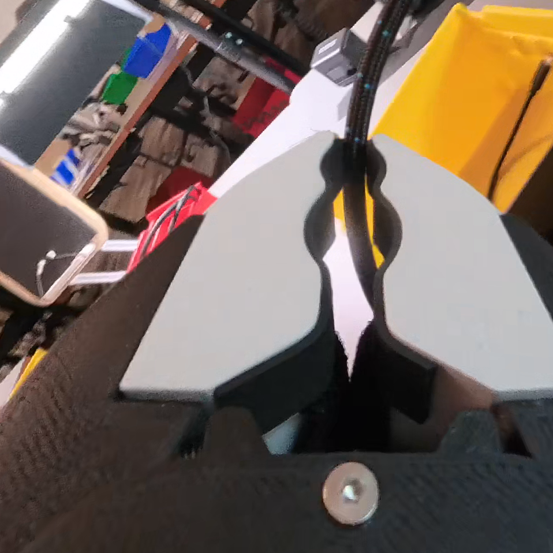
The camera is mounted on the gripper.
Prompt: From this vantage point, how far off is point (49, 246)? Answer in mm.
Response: About 995 millimeters.

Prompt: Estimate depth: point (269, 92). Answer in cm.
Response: About 227.5 centimeters.

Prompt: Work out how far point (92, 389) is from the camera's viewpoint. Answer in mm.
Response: About 74 millimeters.

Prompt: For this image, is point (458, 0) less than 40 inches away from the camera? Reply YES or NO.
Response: YES.

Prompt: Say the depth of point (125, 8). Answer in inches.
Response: About 23.3 inches.

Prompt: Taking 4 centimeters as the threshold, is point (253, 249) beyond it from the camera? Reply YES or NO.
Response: YES.

